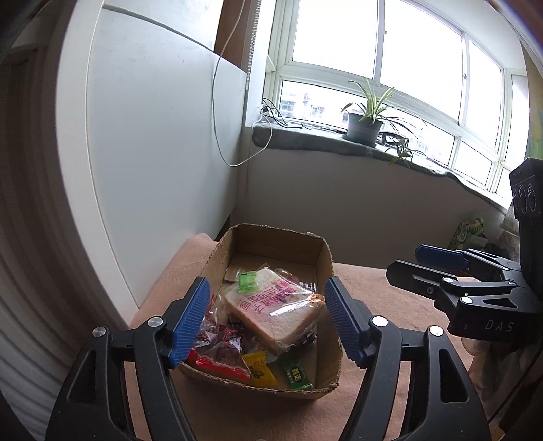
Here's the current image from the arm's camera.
> What's the as-the-crow-flies distance from the spot at pixel [420, 326] to the spot at pixel [294, 259]?
(A) 27.9 cm
(B) 44.8 cm
A
> how far away is the spot at pixel [381, 196] from the spot at pixel [108, 314]
(A) 89.0 cm
(B) 20.5 cm
(C) 42.7 cm
A
> What's the distance from my viewpoint to the spot at pixel [134, 336]?
(A) 6.4 cm
(B) 12.0 cm
(C) 3.4 cm
A
> Please report the distance between the lens and the spot at pixel [161, 283].
(A) 30.6 cm
(B) 16.5 cm
A
> Find the depth of the spot at pixel [294, 259].
(A) 56.9 cm
(B) 38.4 cm
(C) 25.9 cm
B
